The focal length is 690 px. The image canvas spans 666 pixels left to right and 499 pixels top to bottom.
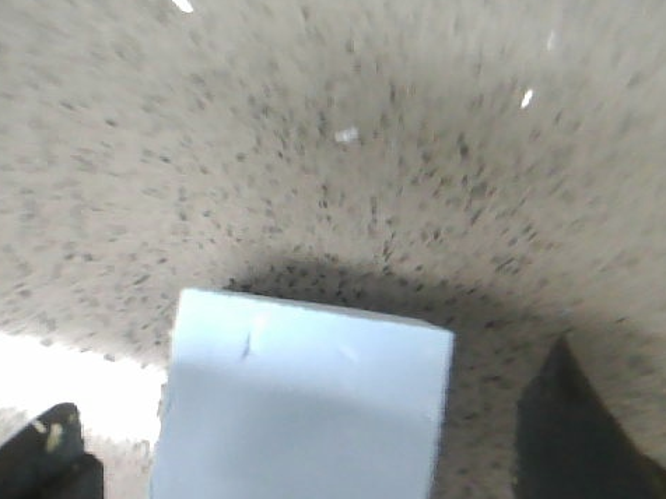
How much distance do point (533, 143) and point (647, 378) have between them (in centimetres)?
7.6

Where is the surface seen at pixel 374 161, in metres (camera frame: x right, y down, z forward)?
(0.012, -0.026, 0.207)

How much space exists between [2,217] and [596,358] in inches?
7.12

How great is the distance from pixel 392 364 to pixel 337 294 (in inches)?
2.44

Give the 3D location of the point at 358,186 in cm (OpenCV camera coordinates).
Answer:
(0.8, -1.9, 20.6)

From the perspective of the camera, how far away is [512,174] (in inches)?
8.21

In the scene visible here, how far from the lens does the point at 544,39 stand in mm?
210

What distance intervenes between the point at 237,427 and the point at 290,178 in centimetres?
8.6

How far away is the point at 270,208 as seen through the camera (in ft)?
0.67

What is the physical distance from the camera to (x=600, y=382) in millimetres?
207

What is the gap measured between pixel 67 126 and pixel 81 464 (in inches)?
5.06

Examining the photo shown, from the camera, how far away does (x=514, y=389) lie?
206 millimetres

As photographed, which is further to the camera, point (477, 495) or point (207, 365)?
point (477, 495)

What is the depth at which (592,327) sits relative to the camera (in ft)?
0.68

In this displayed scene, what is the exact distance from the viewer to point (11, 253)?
202 millimetres

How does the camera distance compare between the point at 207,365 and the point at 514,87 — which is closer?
the point at 207,365

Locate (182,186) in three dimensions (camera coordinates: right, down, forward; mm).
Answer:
(-45, -19, 205)

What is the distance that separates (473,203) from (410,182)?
2.0 cm

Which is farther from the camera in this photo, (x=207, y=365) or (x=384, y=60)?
(x=384, y=60)

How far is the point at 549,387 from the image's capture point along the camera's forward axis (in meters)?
0.20

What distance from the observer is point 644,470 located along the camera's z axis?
0.09 metres
